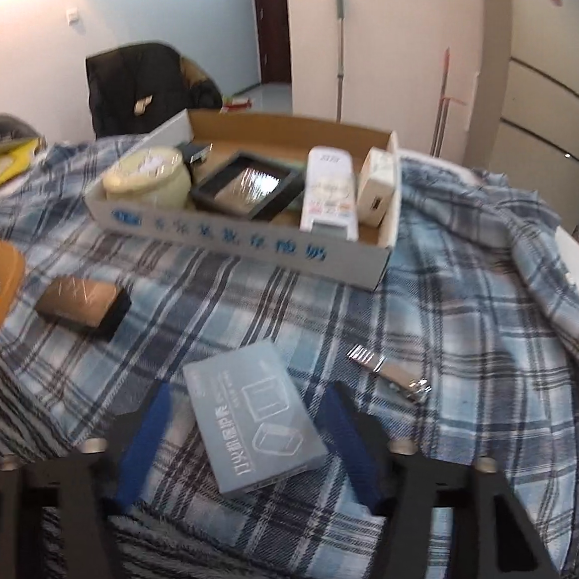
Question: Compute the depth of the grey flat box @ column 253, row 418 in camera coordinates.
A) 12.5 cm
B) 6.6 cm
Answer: A

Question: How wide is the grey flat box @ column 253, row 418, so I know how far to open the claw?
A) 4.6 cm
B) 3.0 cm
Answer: A

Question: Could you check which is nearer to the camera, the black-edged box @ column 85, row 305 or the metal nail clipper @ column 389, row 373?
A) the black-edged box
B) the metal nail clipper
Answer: B

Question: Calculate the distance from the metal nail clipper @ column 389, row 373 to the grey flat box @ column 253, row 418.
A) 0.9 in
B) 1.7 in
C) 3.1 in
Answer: C

